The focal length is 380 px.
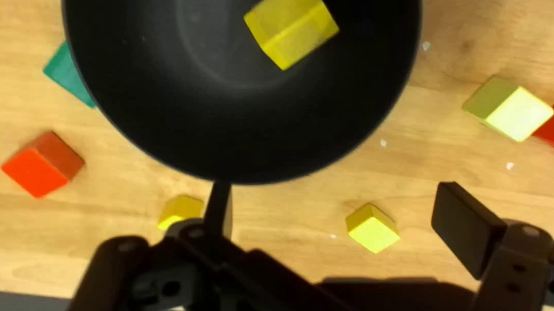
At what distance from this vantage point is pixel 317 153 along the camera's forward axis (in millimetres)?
231

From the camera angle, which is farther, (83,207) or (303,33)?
(83,207)

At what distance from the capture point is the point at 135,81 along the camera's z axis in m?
0.225

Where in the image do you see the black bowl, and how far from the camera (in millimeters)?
[241,131], 254 millimeters

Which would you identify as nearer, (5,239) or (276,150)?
(276,150)

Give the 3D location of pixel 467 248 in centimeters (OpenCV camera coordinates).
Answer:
(6.9, 3.4, 13.7)

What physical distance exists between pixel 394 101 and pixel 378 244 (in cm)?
16.8

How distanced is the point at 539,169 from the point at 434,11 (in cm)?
16.5

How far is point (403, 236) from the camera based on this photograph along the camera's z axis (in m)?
0.349

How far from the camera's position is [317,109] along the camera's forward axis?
24.8 centimetres

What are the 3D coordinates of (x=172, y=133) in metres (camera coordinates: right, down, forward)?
(-0.065, -0.014, 0.233)

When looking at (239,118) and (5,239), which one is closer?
(239,118)

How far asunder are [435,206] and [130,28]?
0.190 meters

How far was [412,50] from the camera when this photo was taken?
0.185 meters

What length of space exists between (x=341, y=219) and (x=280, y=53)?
0.176 m

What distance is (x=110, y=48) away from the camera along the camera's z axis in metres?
0.207

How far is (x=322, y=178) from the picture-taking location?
0.311m

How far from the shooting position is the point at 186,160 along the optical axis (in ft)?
0.754
